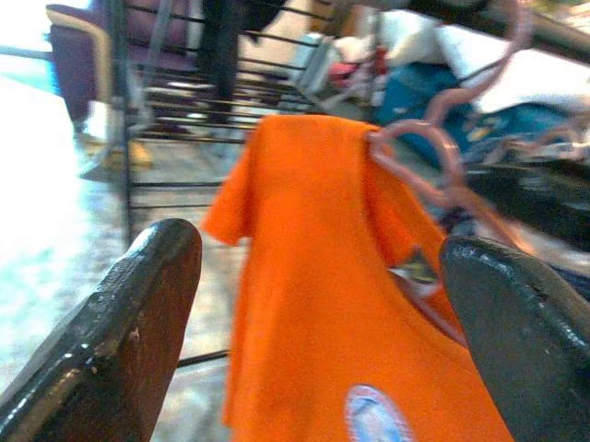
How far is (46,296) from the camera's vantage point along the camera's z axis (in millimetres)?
853

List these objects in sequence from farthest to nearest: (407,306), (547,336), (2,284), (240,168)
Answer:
(2,284)
(240,168)
(407,306)
(547,336)

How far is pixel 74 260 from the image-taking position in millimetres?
952

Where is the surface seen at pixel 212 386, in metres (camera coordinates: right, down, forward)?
(-0.187, 0.362, 0.814)

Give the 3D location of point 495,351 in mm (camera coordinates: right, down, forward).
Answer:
(43, 28, 81)

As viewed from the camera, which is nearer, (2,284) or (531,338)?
(531,338)

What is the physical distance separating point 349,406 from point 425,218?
0.162m

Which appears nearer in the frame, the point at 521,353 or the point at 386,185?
the point at 521,353

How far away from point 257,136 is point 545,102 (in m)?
0.856

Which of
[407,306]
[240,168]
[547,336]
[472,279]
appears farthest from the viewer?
[240,168]

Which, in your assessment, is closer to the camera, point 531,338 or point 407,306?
point 531,338

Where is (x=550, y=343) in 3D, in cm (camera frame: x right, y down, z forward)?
(4.2, 2.1, 6.3)

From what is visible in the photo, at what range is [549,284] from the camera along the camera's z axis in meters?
0.068

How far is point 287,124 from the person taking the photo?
0.335 metres

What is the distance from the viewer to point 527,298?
2.68 inches

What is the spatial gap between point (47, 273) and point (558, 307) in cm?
106.5

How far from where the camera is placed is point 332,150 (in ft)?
0.980

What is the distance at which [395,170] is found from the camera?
264 millimetres

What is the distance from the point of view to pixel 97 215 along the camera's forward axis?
43.47 inches

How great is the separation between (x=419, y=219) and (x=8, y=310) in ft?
3.003

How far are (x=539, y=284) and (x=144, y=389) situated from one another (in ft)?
0.245

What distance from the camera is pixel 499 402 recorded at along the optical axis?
83 mm
